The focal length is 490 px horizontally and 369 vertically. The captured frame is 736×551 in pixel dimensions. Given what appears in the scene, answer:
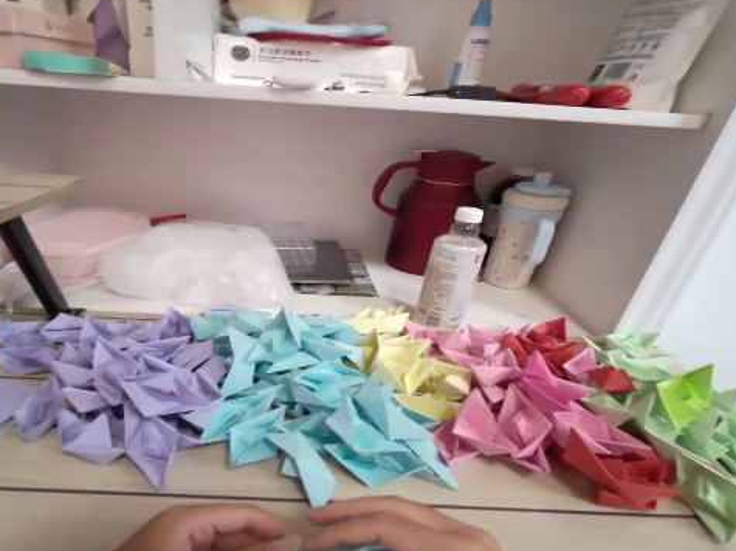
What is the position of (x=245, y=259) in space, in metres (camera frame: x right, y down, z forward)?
(-0.169, -0.030, 0.659)

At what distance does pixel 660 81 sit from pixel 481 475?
540mm

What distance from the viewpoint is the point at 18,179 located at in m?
0.44

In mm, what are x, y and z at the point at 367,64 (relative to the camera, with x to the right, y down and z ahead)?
(-1, -368, 626)

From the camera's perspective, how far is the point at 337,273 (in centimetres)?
80.2

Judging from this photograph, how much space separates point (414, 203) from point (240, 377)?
0.52 m

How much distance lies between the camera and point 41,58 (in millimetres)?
417

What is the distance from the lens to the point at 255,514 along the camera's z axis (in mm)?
280

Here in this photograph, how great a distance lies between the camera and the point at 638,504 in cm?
37.3

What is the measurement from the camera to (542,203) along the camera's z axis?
0.74 metres

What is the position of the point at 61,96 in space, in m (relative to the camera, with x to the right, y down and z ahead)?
(-0.524, -0.406, 0.762)

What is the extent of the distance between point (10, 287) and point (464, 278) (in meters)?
0.54

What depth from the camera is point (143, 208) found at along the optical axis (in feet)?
2.88

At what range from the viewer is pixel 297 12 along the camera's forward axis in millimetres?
618

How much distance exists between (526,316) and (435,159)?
1.133 feet

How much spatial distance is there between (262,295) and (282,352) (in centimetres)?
21.9

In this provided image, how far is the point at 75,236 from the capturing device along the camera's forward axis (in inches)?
27.33
